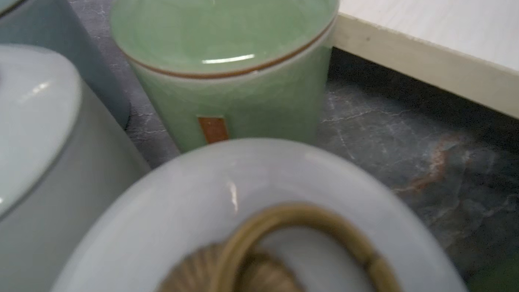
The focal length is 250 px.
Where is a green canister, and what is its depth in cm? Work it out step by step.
Location: (221, 17)
Edge pixels: (119, 47), (331, 31)
Apparent size = √((331 - 119)² + (47 - 31)²) = 213 px
Real size ≈ 6.6 cm
Distance = focal length · real size / apparent size = 250 · 6.6 / 213 = 7.7 cm
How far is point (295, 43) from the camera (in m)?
0.072
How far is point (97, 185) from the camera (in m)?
0.077
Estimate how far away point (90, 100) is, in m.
0.078
